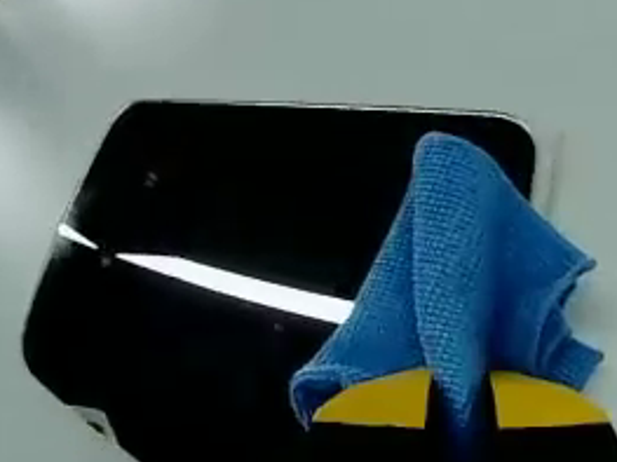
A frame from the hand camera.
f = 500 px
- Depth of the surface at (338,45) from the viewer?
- Roughly 21.9 cm
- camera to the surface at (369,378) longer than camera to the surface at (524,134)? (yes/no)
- No
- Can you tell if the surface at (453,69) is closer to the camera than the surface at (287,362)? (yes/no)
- No
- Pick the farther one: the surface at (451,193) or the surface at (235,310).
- The surface at (235,310)
